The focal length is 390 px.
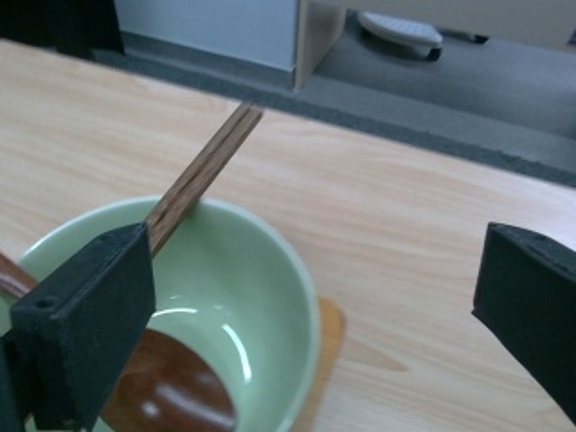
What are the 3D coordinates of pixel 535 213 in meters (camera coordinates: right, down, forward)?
(0.178, -0.002, 0.282)

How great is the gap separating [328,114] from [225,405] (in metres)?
1.33

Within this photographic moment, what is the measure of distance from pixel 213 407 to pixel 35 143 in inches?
10.33

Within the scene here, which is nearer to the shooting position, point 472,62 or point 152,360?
point 152,360

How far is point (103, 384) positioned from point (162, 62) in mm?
1734

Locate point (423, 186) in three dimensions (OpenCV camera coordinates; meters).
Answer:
(0.102, -0.022, 0.295)

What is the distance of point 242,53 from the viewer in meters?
1.50

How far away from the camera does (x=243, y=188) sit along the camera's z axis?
0.28 m

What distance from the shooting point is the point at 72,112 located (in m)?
0.33

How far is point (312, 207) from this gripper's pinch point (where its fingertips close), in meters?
0.16

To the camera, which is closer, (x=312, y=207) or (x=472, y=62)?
(x=312, y=207)

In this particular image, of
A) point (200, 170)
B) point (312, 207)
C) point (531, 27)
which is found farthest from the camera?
point (531, 27)

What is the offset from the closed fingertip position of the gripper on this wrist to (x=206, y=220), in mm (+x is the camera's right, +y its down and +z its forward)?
(-44, -6, 66)

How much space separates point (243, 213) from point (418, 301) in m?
0.12

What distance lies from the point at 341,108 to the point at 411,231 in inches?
48.92

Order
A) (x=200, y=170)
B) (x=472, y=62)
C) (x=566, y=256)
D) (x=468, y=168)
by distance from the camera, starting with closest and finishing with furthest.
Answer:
(x=566, y=256)
(x=200, y=170)
(x=468, y=168)
(x=472, y=62)

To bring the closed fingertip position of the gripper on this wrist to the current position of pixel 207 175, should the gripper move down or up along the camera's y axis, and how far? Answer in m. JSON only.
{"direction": "up", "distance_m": 0.027}

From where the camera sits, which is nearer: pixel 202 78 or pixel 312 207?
pixel 312 207

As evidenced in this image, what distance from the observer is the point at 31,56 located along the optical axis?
39.1 centimetres

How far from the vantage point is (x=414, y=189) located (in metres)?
0.29

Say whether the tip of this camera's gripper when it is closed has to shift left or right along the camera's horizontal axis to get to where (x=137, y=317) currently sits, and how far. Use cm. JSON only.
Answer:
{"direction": "left", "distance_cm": 3.9}

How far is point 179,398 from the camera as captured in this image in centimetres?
15.1

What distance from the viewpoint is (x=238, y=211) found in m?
0.17

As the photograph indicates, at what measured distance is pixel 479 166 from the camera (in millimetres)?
314

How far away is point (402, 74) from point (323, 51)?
345 millimetres

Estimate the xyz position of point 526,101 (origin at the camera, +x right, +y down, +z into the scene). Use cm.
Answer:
(93.1, -44.7, 153.6)

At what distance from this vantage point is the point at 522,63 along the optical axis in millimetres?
1748
